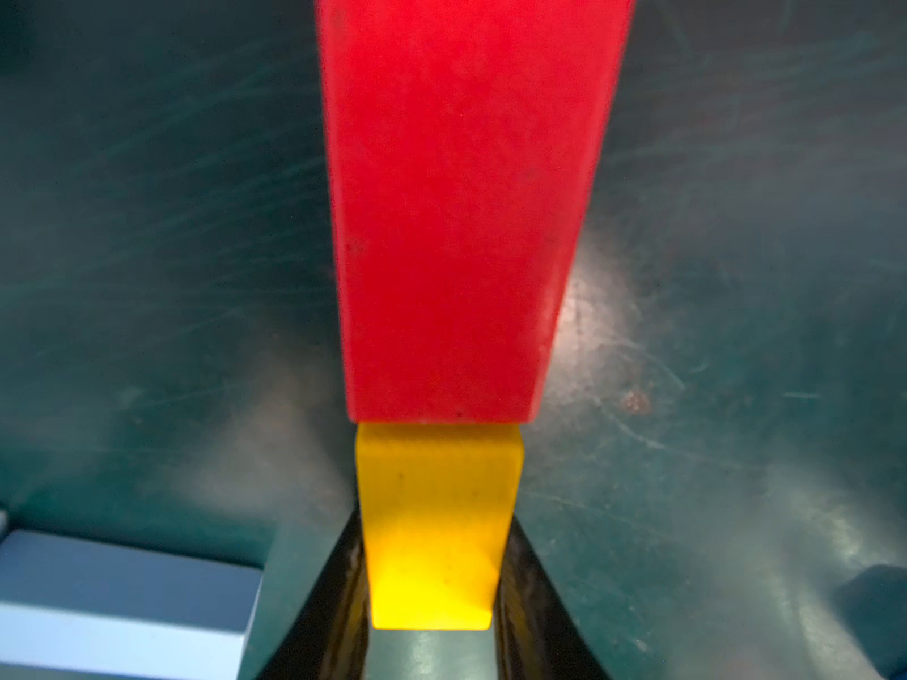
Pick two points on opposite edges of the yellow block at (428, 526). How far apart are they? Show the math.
Physical size ≈ 2.7 cm
Opposite edges: (362, 526), (510, 528)
Size in the image = √((510 - 362)² + (528 - 526)²) = 148 px
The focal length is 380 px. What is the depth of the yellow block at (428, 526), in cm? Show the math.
Depth = focal length × physical size / size in the image = 380 × 2.7 / 148 = 6.9 cm
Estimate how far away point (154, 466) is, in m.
0.081
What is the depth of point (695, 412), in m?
0.080
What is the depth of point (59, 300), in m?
0.064
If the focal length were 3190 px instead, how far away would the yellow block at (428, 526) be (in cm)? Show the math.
Depth = focal length × physical size / size in the image = 3190 × 2.7 / 148 = 58.2 cm
